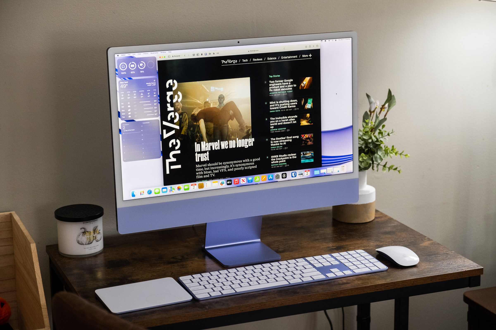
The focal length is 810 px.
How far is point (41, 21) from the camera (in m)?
1.775
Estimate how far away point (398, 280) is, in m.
1.614
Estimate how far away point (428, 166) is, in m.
2.190
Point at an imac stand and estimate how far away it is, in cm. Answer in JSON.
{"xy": [237, 242], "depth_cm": 180.4}
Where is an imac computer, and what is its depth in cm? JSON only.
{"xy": [232, 134], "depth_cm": 170.5}
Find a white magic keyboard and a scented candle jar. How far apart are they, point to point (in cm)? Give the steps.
White magic keyboard: at (279, 273), depth: about 164.1 cm
Scented candle jar: at (80, 230), depth: about 173.9 cm
Offset across the image: about 43.5 cm
Depth offset = 173.9 - 164.1 = 9.8 cm
Straight-line distance = sqrt(offset across the image^2 + depth offset^2) = sqrt(43.5^2 + 9.8^2) = 44.6 cm
